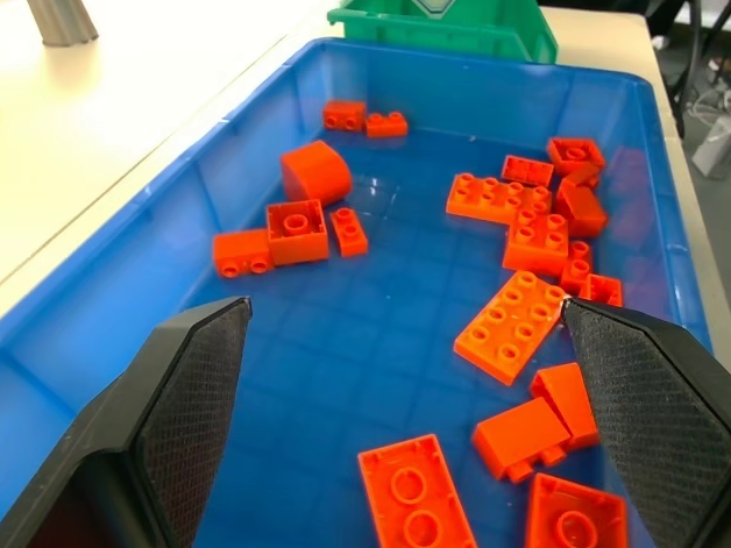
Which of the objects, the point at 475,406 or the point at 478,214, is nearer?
the point at 475,406

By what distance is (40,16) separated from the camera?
0.462 m

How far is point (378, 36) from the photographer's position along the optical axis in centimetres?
33.0

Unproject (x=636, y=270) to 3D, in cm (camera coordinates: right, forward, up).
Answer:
(11.7, 19.7, 0.1)

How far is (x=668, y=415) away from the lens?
0.217ft

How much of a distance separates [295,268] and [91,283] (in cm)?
9.7

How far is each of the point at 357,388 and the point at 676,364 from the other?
143 millimetres

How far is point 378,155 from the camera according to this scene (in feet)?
1.057

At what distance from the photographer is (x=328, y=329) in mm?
218

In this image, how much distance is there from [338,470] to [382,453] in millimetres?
21

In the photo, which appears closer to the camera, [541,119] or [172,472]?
[172,472]

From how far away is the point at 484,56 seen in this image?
313 millimetres

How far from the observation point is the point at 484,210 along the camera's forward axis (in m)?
0.265

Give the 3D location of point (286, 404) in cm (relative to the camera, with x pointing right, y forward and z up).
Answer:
(-3.3, 19.2, -5.5)

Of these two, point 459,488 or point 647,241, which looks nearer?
point 459,488

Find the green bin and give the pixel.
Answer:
(441,22)

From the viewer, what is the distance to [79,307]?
0.172 meters

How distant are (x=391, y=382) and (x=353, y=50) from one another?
0.806 ft
